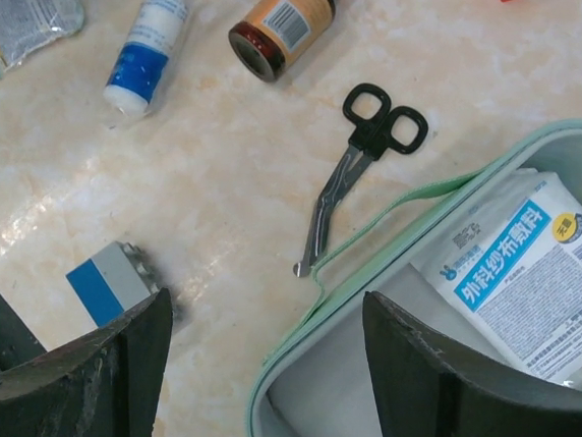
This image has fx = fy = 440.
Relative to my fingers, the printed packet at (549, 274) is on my right.
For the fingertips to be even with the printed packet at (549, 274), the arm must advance seven centimetres.
